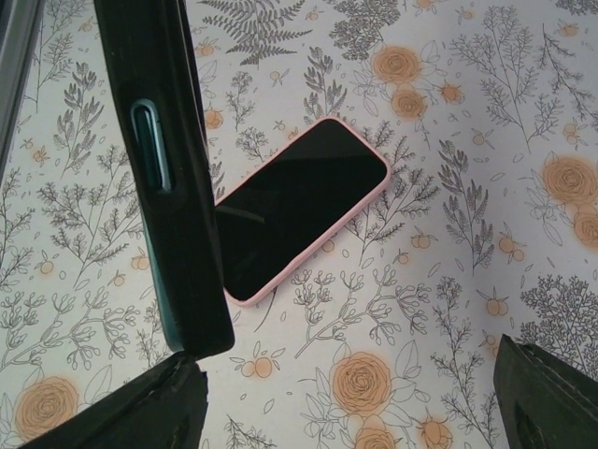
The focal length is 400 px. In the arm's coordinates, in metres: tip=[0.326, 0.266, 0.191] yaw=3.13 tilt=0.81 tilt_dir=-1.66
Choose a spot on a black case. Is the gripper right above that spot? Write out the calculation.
Black case: pixel (144, 27)
Where the gripper would land: (343, 378)
Error right in the image ≈ -0.045 m
Error up in the image ≈ 0.063 m
Image right, in the arm's axes = (cos(yaw), sin(yaw)) = (cos(3.13), sin(3.13)) = (-1.000, 0.012)
Image up, in the arm's axes = (-sin(yaw), cos(yaw)) = (-0.012, -1.000)
Move = error right · image right + error up · image up = -0.045 · (-1.000, 0.012) + 0.063 · (-0.012, -1.000) = (0.044, -0.064) m
Target = tip + move = (0.326, 0.266) + (0.044, -0.064) = (0.370, 0.202) m
Length of the move = √(0.044² + (-0.064)²) = 0.078 m
Lined up (within 0.02 m)? 0.078 ≥ 0.02, so no
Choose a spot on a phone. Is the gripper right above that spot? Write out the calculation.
Phone: pixel (312, 186)
Where the gripper would land: (343, 378)
Error right in the image ≈ -0.024 m
Error up in the image ≈ 0.133 m
Image right, in the arm's axes = (cos(yaw), sin(yaw)) = (cos(3.13), sin(3.13)) = (-1.000, 0.012)
Image up, in the arm's axes = (-sin(yaw), cos(yaw)) = (-0.012, -1.000)
Move = error right · image right + error up · image up = -0.024 · (-1.000, 0.012) + 0.133 · (-0.012, -1.000) = (0.022, -0.133) m
Target = tip + move = (0.326, 0.266) + (0.022, -0.133) = (0.348, 0.133) m
Length of the move = √(0.022² + (-0.133)²) = 0.135 m
Lined up (within 0.02 m)? 0.135 ≥ 0.02, so no
